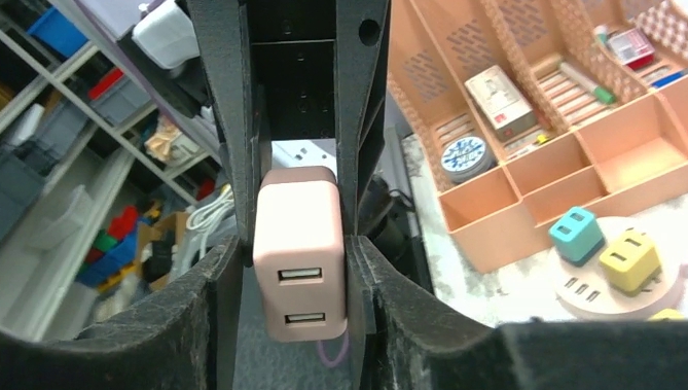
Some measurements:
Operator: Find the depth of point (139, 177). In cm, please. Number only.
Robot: 283.2
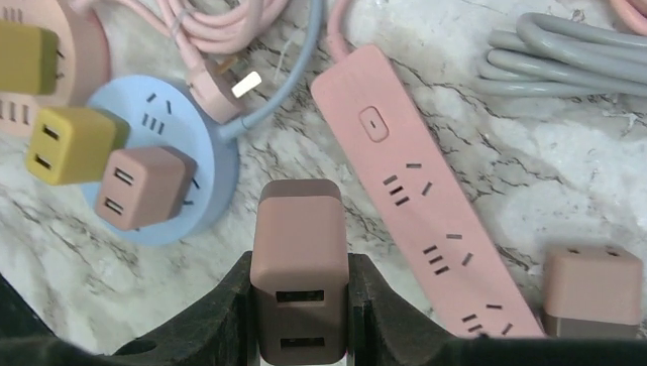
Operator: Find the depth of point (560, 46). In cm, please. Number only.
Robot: 17.8
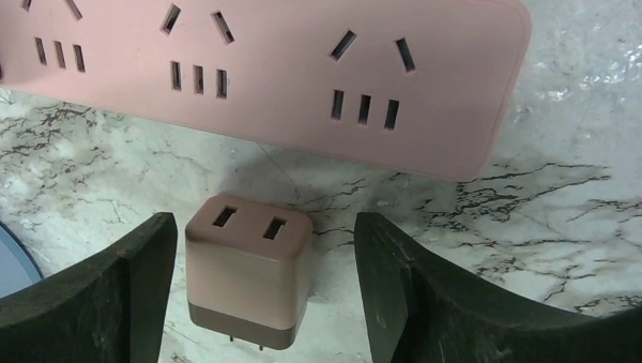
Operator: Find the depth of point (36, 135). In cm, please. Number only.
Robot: 17.7
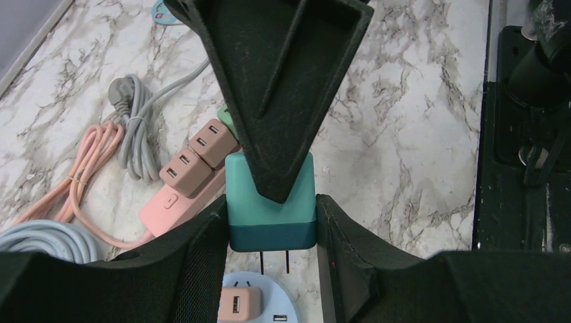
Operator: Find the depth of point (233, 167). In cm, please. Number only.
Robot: 12.9
